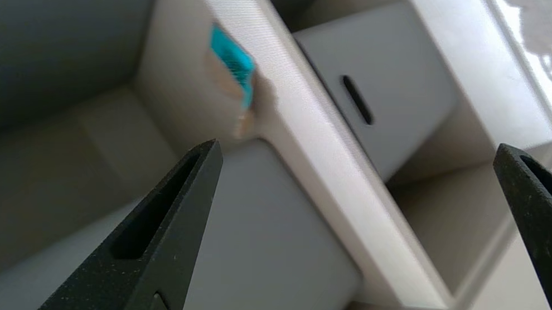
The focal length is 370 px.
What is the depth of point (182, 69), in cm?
50.4
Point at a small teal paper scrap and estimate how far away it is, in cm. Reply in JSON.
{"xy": [227, 50], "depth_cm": 41.1}
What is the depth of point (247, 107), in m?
0.444
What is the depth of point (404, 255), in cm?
39.5
